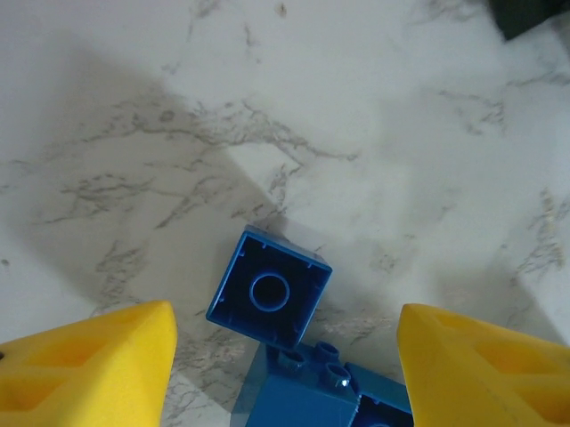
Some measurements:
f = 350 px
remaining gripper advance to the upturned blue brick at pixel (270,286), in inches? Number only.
1.0

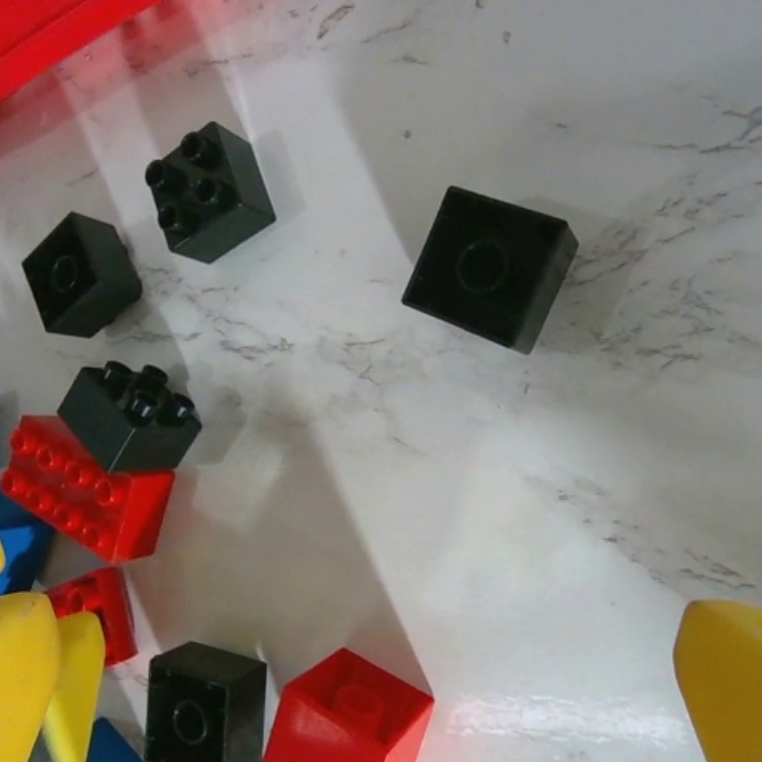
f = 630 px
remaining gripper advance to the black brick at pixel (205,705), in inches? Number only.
2.3

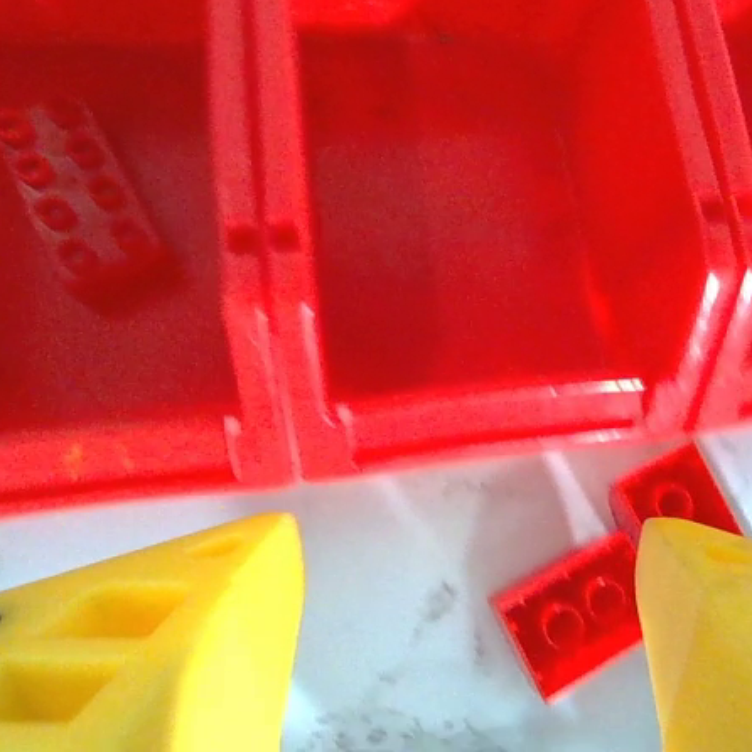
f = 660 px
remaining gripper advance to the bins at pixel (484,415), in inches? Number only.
3.6

